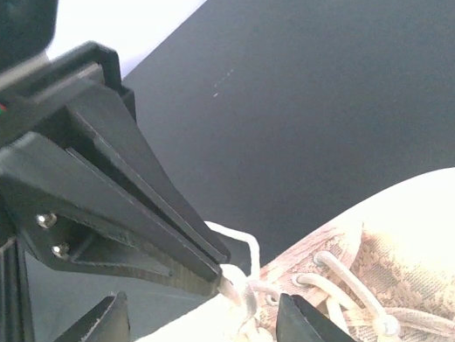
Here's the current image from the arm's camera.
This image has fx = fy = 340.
Prompt: does the gripper's pointing line pass within 0.04 meters of the sneaker
a) No
b) Yes
Response: a

Prompt: The sneaker: still ahead of the fingertips after they advance 0.08 meters in the direction they face?
a) No
b) Yes
Response: a

